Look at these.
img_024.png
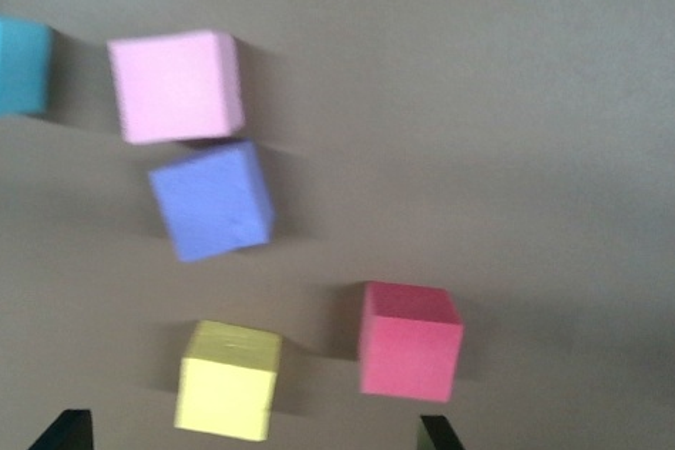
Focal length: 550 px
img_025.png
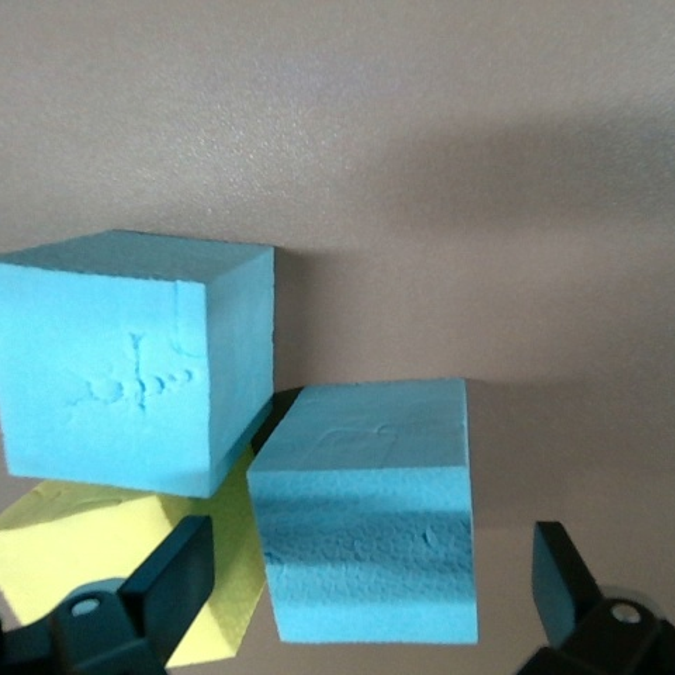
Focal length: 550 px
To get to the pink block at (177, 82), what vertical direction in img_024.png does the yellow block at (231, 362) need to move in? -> up
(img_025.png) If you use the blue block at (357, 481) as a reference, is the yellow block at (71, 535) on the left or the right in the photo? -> left
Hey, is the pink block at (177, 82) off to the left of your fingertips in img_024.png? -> yes
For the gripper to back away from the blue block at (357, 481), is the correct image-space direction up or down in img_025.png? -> down
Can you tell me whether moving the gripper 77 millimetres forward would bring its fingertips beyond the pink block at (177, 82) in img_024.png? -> no
